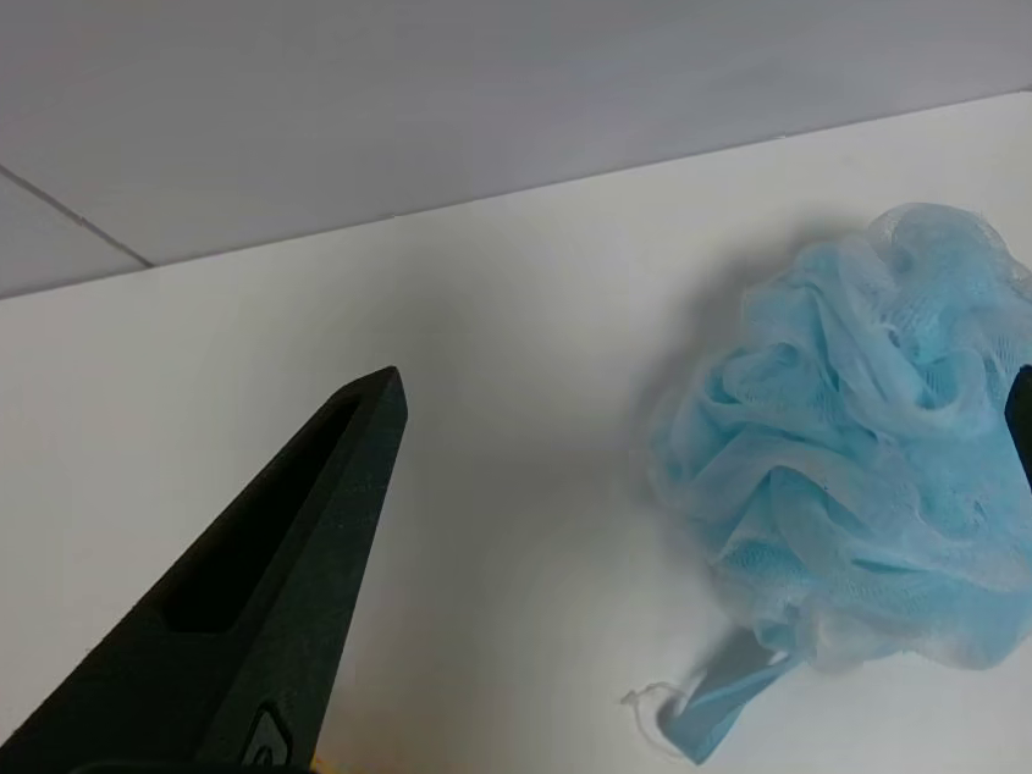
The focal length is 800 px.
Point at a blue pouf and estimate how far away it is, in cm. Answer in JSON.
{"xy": [899, 458], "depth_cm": 18.7}
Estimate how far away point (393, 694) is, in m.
0.290
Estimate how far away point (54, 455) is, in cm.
31.6
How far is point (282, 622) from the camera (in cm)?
7.8
